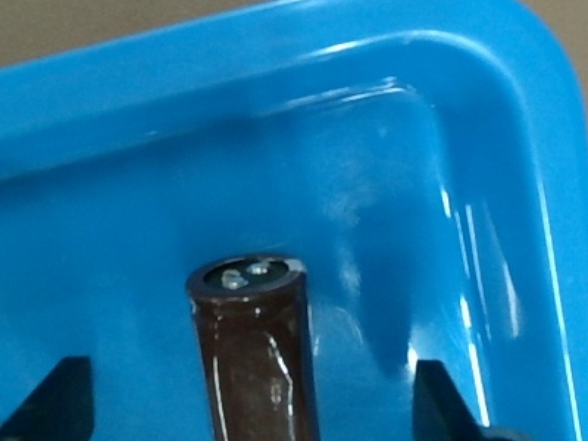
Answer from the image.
Where along the depth axis is pixel x=277, y=247, counting from the camera, in centimetres?
Answer:
15.5
How much farther from the viewer is pixel x=115, y=262 than pixel x=499, y=152, in centimetres?
Answer:
2.6
How far back from the lens is pixel x=500, y=216, in centimetres?
Answer:
13.7
What distance separates the dark capacitor at x=256, y=387 from the camera, in centimetres?
Answer:
13.6
How far away from the viewer does pixel x=403, y=335 sit, in centimetres?
Answer:
16.3
How far from the camera would you say pixel x=199, y=160 is, in centimetres?
Answer:
14.8
Between the dark capacitor at x=256, y=387 and pixel x=277, y=247, what's the distance, in centimetres?
Answer:
3.7
How far into the scene is pixel x=369, y=231, counting from the camera, in centimetres?
Answer:
15.4
